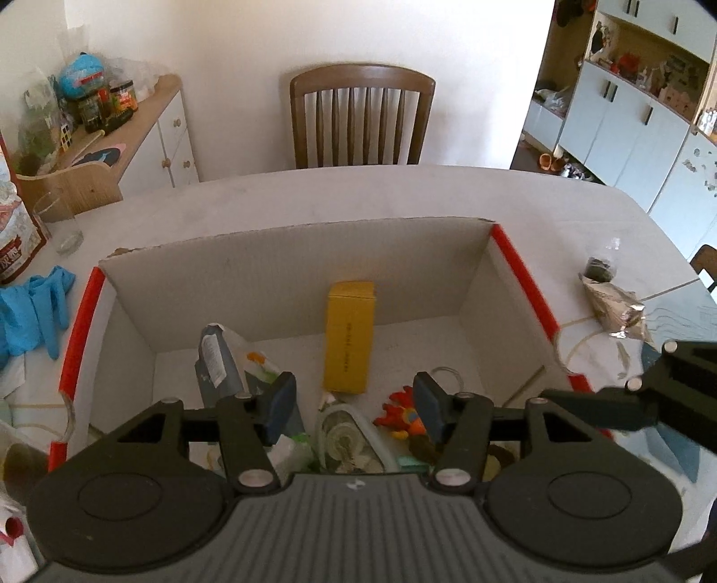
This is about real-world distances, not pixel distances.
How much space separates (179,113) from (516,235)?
2.926 ft

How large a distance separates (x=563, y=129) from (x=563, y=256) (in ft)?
8.073

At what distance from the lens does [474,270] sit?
243 millimetres

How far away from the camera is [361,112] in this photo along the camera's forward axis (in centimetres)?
93.1

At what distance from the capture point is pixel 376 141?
101.5 cm

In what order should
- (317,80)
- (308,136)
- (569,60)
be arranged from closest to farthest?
(317,80) → (308,136) → (569,60)

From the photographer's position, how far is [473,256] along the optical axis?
0.232 m

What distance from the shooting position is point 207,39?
66.0 cm

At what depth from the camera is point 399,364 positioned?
258 mm

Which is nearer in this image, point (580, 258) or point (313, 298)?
point (313, 298)

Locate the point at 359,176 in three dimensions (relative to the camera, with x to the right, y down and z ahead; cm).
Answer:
(0.7, -16.3, 42.9)

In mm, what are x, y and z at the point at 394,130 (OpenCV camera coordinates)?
(131, -547, 991)

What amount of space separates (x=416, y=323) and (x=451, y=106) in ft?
3.518

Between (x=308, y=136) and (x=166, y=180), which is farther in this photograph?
(x=308, y=136)

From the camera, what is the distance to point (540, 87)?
84.60 inches

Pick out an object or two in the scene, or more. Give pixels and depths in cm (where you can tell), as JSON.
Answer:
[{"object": "glass", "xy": [58, 223]}, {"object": "grey pouch", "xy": [215, 358], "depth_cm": 18.4}, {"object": "cluttered sideboard", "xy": [111, 139], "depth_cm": 48.2}, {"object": "foil packet", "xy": [615, 307], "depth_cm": 26.4}, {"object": "white table", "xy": [358, 193], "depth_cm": 40.3}, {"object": "orange toy", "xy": [401, 415], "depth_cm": 21.7}]

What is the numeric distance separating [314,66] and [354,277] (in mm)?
907

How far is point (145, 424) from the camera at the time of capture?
7.3cm
